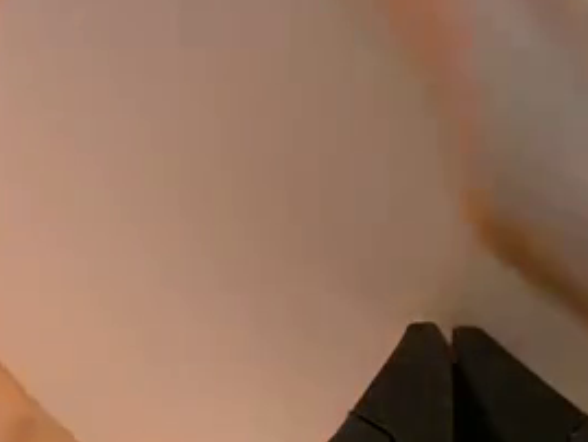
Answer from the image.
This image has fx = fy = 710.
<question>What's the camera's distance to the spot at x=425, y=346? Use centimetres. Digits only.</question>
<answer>9.4</answer>
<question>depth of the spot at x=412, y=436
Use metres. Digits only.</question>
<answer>0.068</answer>
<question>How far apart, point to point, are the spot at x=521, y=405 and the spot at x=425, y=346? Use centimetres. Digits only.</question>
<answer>2.1</answer>
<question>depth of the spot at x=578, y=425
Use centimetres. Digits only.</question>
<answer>6.8</answer>
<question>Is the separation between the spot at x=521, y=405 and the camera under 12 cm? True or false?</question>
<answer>True.</answer>
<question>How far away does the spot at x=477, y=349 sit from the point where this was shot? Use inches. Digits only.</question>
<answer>3.7</answer>
